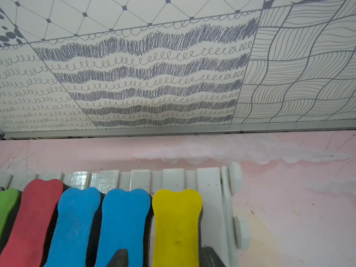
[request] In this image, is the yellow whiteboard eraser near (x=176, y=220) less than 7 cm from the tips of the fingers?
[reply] yes
